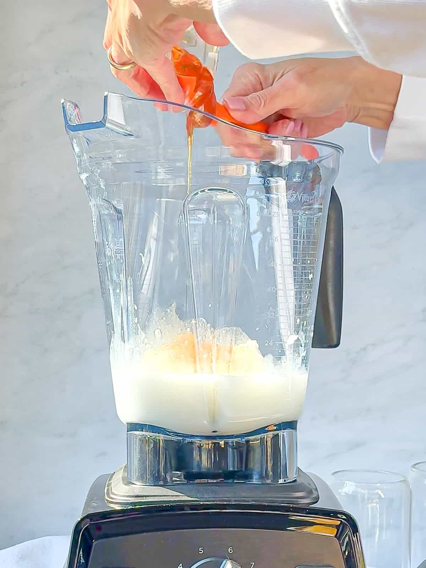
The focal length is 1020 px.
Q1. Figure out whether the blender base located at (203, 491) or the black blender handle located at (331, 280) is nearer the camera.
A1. the blender base

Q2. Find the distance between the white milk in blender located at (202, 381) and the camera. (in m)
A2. 0.713 metres

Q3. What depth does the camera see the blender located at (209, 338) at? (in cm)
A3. 72.7 centimetres

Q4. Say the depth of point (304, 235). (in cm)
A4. 75.7 centimetres

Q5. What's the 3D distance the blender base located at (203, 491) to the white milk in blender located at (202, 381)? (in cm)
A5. 7.6 centimetres

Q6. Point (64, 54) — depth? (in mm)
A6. 1064 millimetres

